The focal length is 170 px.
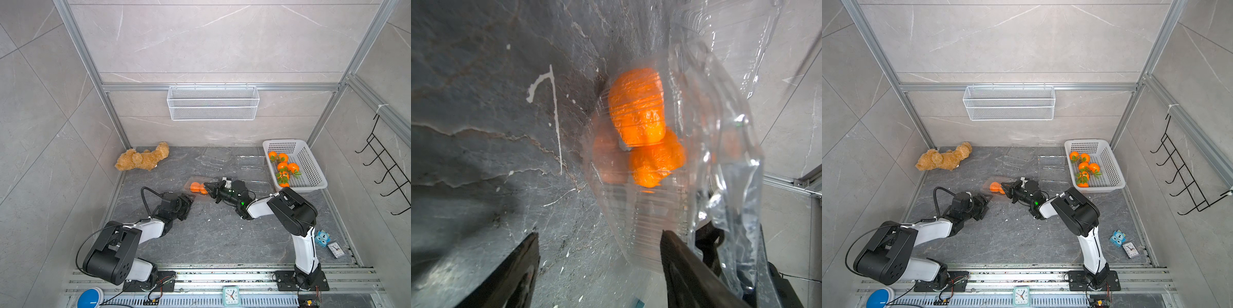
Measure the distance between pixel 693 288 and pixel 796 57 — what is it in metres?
0.528

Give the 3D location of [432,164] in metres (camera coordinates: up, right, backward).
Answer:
(-0.004, -0.072, -0.061)

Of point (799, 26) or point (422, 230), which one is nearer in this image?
point (422, 230)

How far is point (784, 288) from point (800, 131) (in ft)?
1.838

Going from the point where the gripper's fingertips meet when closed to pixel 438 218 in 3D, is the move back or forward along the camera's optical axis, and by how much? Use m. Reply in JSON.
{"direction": "back", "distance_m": 0.030}

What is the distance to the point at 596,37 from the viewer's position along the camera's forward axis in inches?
4.88

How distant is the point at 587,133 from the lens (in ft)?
0.467

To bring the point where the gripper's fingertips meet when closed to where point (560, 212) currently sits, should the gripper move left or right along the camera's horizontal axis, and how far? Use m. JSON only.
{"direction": "left", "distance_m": 0.036}

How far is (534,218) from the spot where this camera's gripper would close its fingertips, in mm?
50

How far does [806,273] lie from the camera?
2.045ft

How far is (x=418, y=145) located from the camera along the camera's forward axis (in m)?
0.057

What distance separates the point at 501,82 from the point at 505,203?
61 millimetres

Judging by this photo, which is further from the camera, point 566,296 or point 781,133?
point 781,133

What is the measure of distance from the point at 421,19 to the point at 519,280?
0.321 ft

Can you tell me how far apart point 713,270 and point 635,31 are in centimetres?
20.8

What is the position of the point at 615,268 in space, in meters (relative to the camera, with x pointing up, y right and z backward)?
(-0.174, -0.003, -0.289)

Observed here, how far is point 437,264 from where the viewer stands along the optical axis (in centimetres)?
7.1

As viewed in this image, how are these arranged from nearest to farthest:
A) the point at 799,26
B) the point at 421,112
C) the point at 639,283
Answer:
1. the point at 421,112
2. the point at 799,26
3. the point at 639,283

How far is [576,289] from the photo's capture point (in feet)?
0.619

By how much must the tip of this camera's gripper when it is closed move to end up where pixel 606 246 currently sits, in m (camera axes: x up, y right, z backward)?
(-0.067, -0.006, -0.138)

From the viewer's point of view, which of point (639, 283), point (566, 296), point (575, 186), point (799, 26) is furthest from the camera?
point (639, 283)

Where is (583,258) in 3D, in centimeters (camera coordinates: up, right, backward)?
(-10.4, -3.6, -18.7)

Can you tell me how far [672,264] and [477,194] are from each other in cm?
9.9

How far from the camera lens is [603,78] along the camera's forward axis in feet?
0.470

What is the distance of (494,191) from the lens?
0.280 ft

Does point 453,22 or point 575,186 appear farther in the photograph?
point 575,186

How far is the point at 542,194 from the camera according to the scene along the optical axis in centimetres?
11.4
